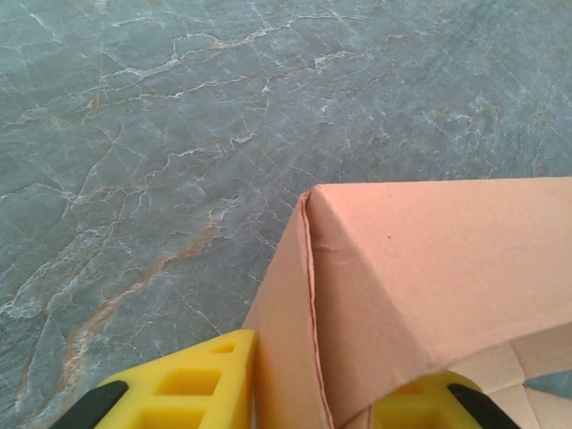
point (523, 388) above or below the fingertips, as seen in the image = below
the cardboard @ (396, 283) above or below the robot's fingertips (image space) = above
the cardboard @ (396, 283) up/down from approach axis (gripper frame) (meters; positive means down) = -0.04
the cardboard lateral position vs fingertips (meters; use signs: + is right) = 0.02
